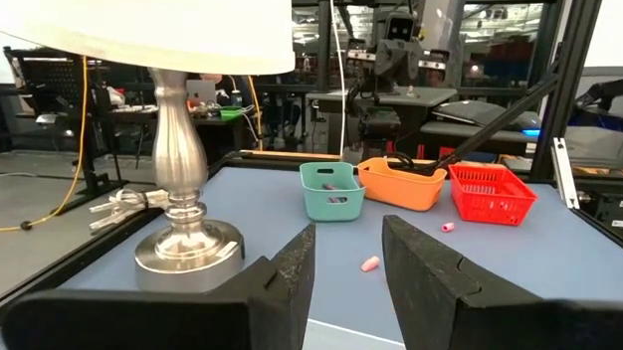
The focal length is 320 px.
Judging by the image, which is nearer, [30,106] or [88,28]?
[88,28]

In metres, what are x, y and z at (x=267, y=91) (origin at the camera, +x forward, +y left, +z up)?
(3.349, 0.458, 0.860)

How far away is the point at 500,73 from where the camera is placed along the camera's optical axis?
311.1 centimetres

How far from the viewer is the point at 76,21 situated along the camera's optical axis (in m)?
0.211

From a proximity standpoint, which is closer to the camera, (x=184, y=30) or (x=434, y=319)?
(x=434, y=319)

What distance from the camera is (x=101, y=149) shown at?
2.765 meters

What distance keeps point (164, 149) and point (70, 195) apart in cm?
287.2

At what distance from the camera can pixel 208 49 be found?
0.243 m

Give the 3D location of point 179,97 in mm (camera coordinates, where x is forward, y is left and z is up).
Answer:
(335, 137, 80)

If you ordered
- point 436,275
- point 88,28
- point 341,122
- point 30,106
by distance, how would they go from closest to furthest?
point 436,275 < point 88,28 < point 341,122 < point 30,106

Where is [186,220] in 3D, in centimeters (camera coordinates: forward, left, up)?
(37.2, 14.4, -5.2)

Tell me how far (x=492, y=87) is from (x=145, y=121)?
10.098ft

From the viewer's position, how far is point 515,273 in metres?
0.398

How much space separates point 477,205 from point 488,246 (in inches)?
3.09

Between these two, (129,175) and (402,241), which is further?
(129,175)

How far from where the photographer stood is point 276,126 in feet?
11.394

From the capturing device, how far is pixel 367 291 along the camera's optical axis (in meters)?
0.365

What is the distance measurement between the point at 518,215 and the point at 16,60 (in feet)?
8.699

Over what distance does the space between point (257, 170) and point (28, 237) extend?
204.7 cm

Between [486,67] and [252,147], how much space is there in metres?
2.413

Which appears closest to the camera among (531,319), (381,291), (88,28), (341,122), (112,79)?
(531,319)

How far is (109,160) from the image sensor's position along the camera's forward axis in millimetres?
3301

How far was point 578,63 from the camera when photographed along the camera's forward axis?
0.607 m
